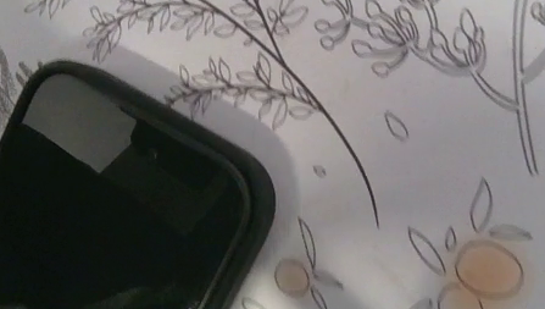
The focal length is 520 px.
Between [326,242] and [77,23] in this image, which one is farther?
[77,23]

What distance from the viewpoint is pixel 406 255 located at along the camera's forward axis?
0.114 meters

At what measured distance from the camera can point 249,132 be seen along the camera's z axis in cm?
12.7

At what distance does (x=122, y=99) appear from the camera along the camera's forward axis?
126 millimetres

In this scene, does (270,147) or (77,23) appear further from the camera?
(77,23)

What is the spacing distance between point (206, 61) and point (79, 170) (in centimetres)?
4.2

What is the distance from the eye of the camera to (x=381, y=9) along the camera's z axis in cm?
11.8

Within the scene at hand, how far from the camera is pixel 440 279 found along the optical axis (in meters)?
0.111

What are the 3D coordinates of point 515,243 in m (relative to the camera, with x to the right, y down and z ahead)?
(0.049, 0.018, 0.107)

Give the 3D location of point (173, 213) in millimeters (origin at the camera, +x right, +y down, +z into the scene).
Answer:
(-23, 13, 119)

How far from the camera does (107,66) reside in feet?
0.466

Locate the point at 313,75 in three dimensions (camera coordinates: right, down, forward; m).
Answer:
(0.009, -0.018, 0.122)

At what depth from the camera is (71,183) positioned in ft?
0.422

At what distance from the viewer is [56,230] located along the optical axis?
130 mm

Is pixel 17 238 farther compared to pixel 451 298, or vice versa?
pixel 17 238

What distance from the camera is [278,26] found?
126 mm

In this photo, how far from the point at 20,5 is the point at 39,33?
0.039ft

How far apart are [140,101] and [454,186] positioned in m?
0.074

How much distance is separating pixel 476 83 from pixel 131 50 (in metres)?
0.086

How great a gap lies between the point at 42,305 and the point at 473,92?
0.377ft

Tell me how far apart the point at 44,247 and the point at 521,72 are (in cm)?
11.8
